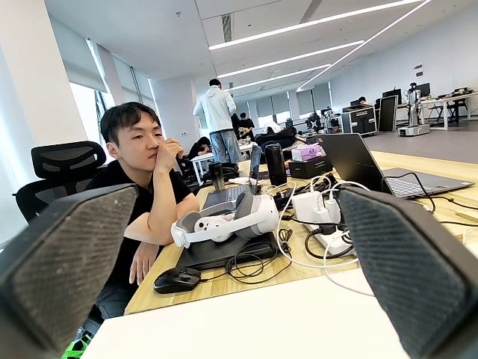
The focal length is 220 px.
- estimated depth of the black mouse near (178, 281): 19.2 in
- the black mouse near (178, 281) real width: 2.1 in
